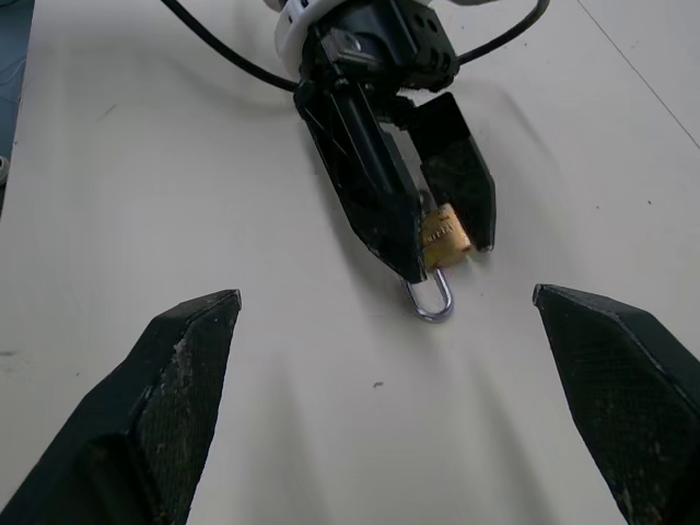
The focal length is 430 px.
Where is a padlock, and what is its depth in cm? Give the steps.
Location: (443, 235)
Opposite edges: (427, 212), (453, 264)
Apparent size = sqrt((453 - 427)**2 + (264 - 212)**2) = 58 px
Real size ~ 2.6 cm
Depth = focal length * real size / apparent size = 430 * 2.6 / 58 = 19.3 cm
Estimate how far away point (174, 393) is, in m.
0.07
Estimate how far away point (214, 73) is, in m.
0.23
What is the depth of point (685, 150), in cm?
26.5
